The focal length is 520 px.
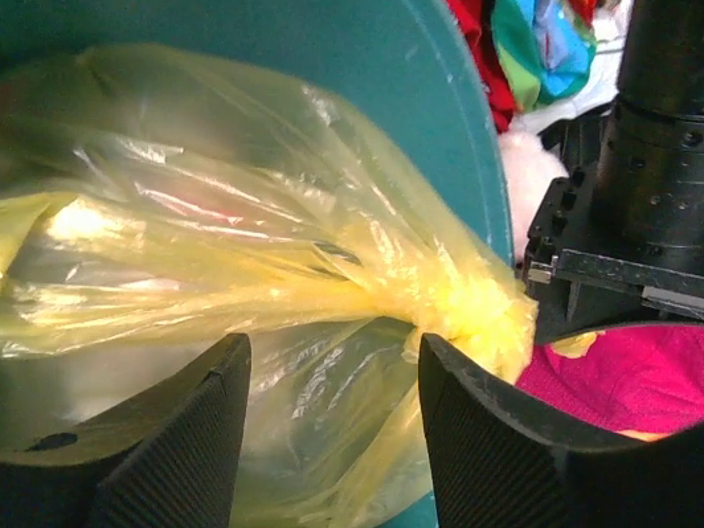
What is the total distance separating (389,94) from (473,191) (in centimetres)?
6.1

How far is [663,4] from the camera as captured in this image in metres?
0.169

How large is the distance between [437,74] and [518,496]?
191 mm

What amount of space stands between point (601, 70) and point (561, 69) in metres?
0.073

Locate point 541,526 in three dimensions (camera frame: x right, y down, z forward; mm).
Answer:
(23, 31, 61)

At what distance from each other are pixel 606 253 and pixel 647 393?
290mm

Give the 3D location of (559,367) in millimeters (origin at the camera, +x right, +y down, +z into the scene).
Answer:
(193, 97, 483)

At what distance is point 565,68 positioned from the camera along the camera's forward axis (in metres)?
0.621

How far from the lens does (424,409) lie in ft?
0.448

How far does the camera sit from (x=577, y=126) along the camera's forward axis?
1.918 ft

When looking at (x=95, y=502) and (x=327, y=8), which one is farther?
(x=327, y=8)

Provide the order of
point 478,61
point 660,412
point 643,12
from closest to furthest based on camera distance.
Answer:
1. point 643,12
2. point 660,412
3. point 478,61

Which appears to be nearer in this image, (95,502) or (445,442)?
(95,502)

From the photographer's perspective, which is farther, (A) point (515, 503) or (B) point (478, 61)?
(B) point (478, 61)

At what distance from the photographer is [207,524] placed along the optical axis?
97 millimetres

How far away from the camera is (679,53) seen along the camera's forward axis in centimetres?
17.0

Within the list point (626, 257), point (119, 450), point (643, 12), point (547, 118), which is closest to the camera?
point (119, 450)

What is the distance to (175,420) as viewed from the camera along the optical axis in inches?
3.26

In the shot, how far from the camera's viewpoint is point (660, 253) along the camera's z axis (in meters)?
0.202

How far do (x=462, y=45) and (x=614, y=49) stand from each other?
0.547 meters

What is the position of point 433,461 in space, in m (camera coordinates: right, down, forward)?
(0.020, 0.048, 0.124)

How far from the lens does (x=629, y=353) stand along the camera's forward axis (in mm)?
442
